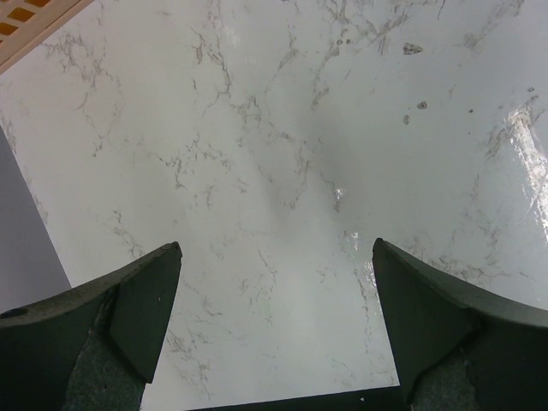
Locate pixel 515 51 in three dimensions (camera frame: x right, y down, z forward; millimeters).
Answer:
(131, -86, 184)

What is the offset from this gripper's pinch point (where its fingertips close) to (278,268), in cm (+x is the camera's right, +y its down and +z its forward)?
(0.2, 2.8, 10.5)

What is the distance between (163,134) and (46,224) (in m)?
0.163

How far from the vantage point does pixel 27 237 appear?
35.5cm

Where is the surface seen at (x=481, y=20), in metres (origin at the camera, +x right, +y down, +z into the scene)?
(0.114, -0.104, 0.186)

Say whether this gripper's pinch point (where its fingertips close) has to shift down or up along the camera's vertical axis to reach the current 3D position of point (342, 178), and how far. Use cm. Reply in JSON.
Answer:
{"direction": "up", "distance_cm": 3.8}

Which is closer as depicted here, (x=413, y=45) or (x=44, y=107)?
(x=413, y=45)

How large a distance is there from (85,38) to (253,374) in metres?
0.307

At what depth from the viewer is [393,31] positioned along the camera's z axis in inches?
7.87

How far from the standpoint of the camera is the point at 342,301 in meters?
0.244

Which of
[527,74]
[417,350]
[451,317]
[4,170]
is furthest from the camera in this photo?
[4,170]

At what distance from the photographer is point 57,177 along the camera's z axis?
30.3cm

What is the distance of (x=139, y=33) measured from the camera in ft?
0.823

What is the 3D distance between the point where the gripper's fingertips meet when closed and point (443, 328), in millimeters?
79

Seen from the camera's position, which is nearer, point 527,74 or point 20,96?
point 527,74

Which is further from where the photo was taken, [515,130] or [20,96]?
[20,96]

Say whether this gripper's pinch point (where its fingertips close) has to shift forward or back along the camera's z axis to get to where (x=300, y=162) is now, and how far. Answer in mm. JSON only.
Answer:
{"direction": "forward", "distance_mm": 84}

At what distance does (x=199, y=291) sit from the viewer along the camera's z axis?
0.920ft

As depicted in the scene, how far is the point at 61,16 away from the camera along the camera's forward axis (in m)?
0.261

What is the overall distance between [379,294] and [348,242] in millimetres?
95

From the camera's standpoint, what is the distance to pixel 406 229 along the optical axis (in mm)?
221

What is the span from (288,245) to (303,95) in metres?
0.106

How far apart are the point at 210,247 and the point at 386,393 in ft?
0.573

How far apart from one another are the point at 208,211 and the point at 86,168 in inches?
4.81

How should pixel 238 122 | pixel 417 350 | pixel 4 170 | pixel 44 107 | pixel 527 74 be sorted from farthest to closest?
pixel 4 170, pixel 44 107, pixel 238 122, pixel 527 74, pixel 417 350

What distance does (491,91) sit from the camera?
191 millimetres

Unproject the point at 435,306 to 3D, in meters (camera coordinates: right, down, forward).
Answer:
(0.042, 0.027, 0.089)
